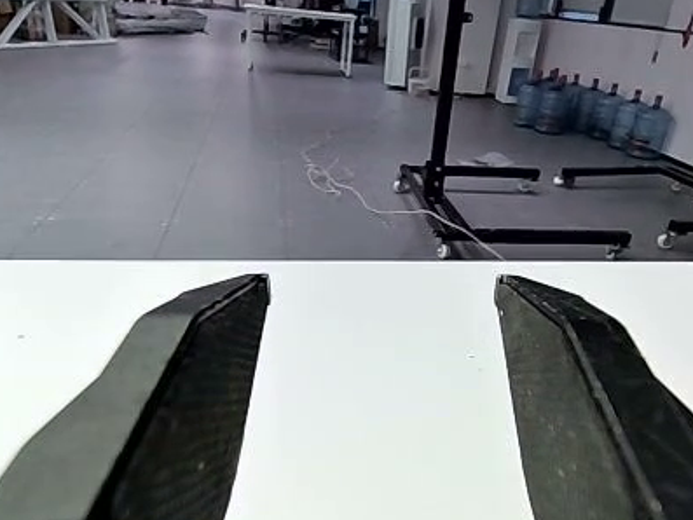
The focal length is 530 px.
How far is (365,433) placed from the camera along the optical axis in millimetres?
332

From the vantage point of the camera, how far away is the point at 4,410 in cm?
34.1

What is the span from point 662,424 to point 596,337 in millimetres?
14

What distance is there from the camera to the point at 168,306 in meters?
0.081

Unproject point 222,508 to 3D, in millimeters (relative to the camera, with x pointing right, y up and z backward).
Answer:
(-18, -36, -79)

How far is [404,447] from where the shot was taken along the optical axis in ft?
1.059

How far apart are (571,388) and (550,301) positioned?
0.052 feet

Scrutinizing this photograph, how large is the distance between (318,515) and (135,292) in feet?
0.870

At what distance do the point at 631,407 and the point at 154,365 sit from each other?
0.186ft

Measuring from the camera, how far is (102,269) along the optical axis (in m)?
0.493

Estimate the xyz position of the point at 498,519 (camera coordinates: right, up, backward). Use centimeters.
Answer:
(8.2, -13.9, -28.2)

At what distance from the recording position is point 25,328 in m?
0.413

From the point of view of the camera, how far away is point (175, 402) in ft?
0.217

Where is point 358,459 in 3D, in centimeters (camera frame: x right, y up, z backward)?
(0.8, -11.7, -31.4)

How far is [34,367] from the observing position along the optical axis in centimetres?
37.8

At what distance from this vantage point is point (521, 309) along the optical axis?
0.087 m
